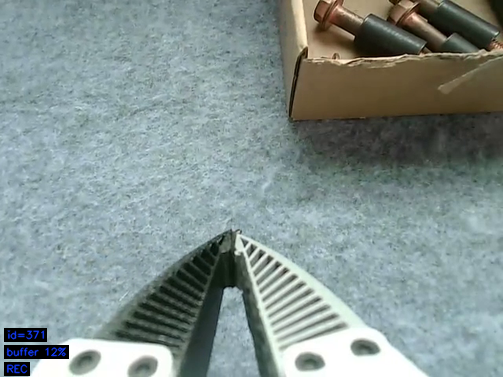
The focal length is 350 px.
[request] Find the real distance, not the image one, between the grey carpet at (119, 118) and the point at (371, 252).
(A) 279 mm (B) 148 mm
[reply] B
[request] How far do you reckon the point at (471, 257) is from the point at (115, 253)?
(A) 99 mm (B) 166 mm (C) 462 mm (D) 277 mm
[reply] B
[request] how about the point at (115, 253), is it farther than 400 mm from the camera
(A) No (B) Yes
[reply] A
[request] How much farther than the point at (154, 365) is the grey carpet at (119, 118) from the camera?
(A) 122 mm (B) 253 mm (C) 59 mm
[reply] A
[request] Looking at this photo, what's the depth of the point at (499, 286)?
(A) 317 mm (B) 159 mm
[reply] B
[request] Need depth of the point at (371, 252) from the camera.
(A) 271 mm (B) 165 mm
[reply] B
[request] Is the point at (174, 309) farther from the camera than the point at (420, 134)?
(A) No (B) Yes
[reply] A
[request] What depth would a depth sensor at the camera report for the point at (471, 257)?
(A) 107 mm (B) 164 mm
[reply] B
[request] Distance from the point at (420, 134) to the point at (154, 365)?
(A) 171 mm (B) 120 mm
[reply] A
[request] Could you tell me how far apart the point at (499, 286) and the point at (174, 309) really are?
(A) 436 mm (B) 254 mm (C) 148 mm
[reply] C
